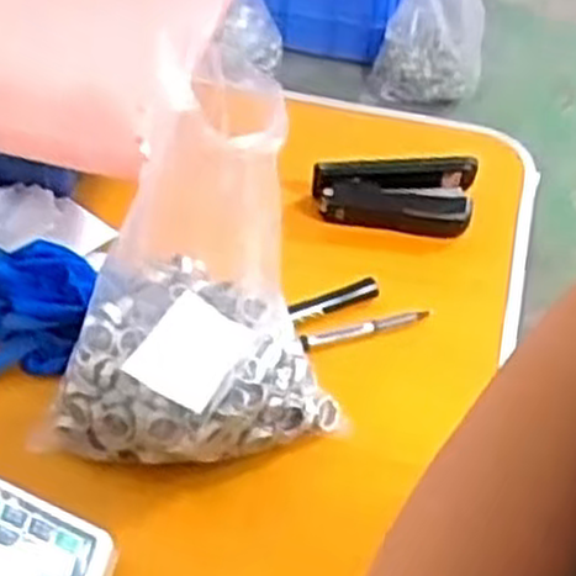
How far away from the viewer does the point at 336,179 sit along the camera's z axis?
0.759m

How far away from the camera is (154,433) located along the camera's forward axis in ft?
1.930

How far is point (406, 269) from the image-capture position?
2.444 ft

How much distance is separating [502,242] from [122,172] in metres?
0.288

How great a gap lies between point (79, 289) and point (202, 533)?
7.26 inches

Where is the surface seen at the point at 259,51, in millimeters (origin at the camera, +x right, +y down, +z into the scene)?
(-55, -441, 1869)

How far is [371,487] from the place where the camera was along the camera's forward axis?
62.3 cm

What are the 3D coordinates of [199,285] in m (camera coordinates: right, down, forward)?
(-0.060, -0.002, 0.654)

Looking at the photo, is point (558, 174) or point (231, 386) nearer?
point (231, 386)

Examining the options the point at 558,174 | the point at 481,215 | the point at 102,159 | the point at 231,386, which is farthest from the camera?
the point at 558,174

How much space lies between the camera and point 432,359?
692mm

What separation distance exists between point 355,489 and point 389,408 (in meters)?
0.066

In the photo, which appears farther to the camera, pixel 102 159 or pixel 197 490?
pixel 102 159

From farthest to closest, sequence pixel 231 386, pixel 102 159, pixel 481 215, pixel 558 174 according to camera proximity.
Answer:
pixel 558 174, pixel 481 215, pixel 102 159, pixel 231 386

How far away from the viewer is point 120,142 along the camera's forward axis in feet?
2.192

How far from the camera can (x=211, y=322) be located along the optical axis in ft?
2.009

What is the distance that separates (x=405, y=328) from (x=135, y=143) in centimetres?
22.9

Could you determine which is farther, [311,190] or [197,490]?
[311,190]

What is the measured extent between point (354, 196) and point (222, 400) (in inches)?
9.42

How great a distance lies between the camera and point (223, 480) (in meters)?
0.616

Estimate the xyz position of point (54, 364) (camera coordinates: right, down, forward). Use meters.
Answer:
(-0.160, 0.052, 0.659)

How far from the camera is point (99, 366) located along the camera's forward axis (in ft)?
1.954

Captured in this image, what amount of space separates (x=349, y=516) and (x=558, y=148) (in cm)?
131.5
